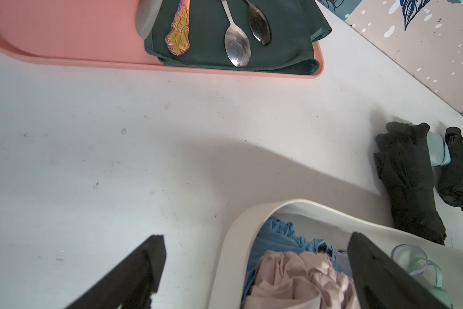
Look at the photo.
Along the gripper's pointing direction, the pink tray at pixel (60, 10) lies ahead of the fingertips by 14.7 centimeters.
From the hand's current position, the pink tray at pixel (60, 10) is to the left.
